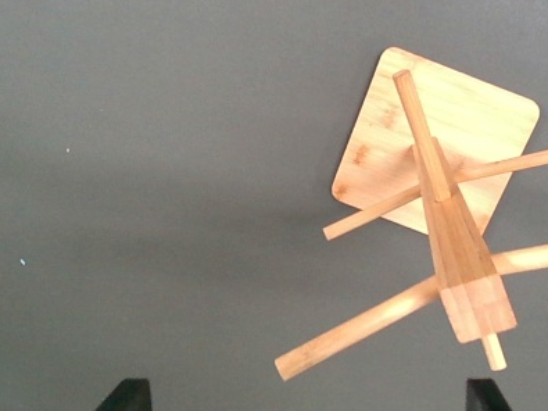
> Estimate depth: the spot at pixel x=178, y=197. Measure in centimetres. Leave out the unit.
59.7
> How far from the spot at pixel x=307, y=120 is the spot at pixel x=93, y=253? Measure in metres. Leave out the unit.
0.292
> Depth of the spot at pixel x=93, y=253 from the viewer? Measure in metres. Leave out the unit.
0.637
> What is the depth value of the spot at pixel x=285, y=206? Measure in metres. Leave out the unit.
0.574
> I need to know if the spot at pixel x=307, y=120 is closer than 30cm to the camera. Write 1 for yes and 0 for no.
0
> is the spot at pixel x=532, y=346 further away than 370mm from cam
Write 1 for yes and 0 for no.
1
